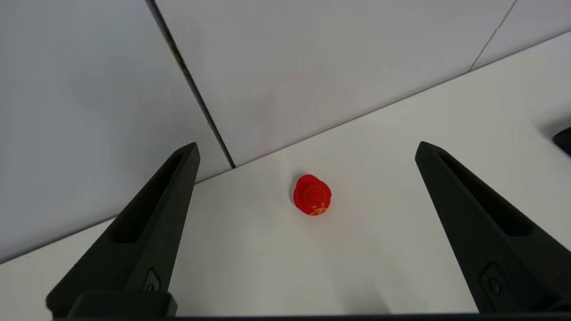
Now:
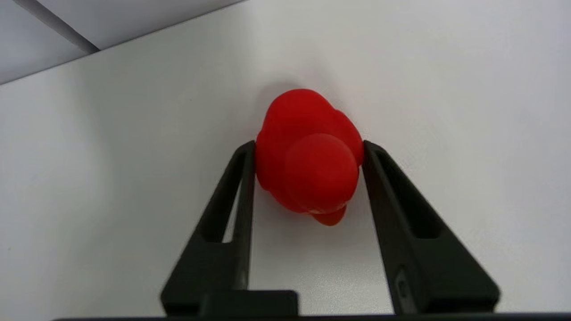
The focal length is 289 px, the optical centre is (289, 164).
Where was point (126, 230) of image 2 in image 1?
[250, 231]
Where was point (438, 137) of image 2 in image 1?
[366, 190]
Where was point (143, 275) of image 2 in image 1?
[257, 247]
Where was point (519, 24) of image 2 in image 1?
[393, 146]
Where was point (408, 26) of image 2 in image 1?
[351, 150]
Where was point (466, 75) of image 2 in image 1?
[375, 166]
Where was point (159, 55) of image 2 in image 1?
[258, 168]
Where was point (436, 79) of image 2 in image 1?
[363, 168]
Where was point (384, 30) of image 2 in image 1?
[342, 152]
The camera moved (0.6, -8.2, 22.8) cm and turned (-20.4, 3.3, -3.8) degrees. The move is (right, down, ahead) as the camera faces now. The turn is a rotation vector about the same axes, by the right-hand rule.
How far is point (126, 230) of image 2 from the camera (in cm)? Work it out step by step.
Same point in image 1: (250, 231)
Lens distortion: small
Corrected for the turn = (250, 231) rotated by (20.4, -3.3, 3.8) degrees = (233, 124)
Parallax in x = 233 - 126 = 107 px
Pixels from centre = 233 - 289 = -56 px
Depth = (focal length * move right - pixels from centre * move ahead) / parallax = (289 * 0.6 - (-56) * 22.8) / 107 = (173.4 - (-1276.8)) / 107 = 1450.2 / 107 = 13.6 cm
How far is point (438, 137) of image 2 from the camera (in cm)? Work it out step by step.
Same point in image 1: (366, 190)
Lens distortion: small
Corrected for the turn = (366, 190) rotated by (20.4, -3.3, 3.8) degrees = (352, 90)
Parallax in x = 352 - 438 = -86 px
Pixels from centre = 352 - 289 = 63 px
Depth = (focal length * move right - pixels from centre * move ahead) / parallax = (289 * 0.6 - 63 * 22.8) / (-86) = (173.4 - 1436.4) / (-86) = -1263 / (-86) = 14.7 cm
